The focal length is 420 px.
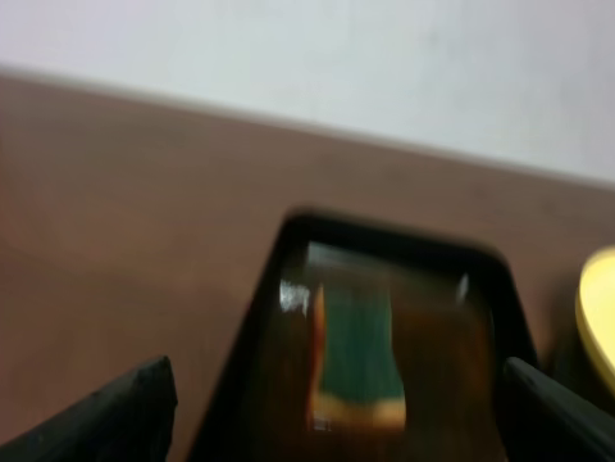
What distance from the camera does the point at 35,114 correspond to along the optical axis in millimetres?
515

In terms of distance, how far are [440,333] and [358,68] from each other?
0.367 metres

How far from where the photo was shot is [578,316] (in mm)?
291

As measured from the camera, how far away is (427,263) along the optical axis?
14.11 inches

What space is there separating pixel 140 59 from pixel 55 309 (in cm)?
40.7

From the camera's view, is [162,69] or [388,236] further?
[162,69]

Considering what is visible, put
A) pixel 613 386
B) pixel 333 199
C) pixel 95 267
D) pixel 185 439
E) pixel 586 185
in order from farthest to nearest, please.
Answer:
pixel 586 185, pixel 333 199, pixel 95 267, pixel 613 386, pixel 185 439

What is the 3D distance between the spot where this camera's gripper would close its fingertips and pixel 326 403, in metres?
0.143

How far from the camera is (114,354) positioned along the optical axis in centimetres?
26.7

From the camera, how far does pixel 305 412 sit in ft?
0.806

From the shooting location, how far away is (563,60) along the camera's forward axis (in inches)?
19.36

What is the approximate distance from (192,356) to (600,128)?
580 millimetres

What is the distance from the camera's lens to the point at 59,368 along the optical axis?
0.836 feet

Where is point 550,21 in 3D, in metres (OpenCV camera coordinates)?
(0.286, -0.247, 0.468)

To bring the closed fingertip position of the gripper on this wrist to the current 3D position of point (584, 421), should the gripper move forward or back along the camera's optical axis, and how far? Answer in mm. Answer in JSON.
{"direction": "back", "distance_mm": 34}

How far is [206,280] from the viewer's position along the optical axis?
0.328 m

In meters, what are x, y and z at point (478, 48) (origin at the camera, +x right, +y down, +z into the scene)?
(0.211, -0.225, 0.497)

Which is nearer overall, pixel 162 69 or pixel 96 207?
pixel 96 207

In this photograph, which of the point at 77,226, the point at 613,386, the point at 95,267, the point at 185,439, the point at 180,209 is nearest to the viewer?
the point at 185,439

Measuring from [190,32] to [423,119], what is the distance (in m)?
0.326

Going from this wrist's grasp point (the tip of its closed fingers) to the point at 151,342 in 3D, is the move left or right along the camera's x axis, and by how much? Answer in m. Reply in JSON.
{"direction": "left", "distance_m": 0.106}

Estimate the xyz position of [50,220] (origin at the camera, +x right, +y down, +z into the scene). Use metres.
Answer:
(-0.217, -0.009, 0.365)

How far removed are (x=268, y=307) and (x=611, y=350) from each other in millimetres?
254

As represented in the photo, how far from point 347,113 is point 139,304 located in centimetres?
38.7

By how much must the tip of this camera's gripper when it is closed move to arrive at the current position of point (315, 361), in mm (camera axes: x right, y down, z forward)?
(0, 44, 154)

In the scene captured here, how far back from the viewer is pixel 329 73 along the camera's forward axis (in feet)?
1.783
